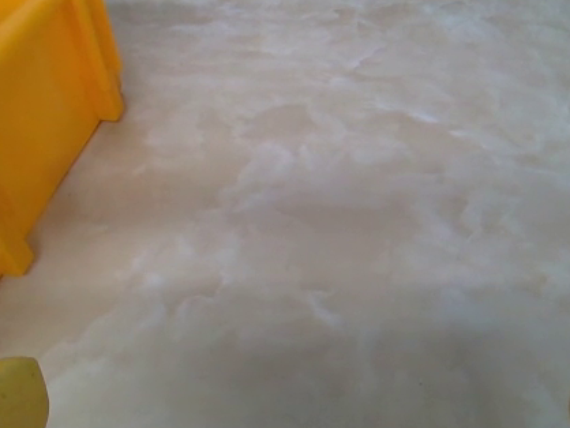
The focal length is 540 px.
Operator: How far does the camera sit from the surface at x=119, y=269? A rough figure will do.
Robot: 212 mm
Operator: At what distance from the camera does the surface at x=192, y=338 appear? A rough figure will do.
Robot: 193 mm
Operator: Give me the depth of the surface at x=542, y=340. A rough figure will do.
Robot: 189 mm
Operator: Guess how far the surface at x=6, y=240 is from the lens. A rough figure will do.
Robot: 191 mm
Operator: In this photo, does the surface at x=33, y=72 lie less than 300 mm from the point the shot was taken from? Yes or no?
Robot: yes
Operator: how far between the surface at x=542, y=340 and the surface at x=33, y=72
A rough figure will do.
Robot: 206 mm
